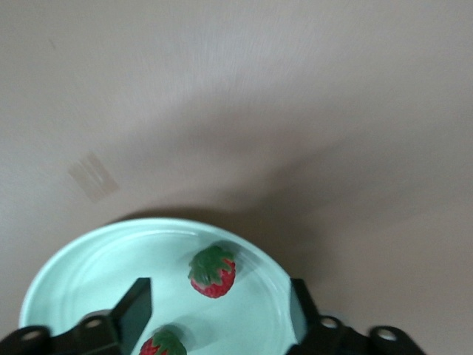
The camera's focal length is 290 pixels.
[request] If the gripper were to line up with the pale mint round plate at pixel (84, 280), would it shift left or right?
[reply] left
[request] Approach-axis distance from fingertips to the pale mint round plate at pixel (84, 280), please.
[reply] 0.034 metres
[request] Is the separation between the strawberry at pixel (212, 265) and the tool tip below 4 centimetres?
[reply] yep
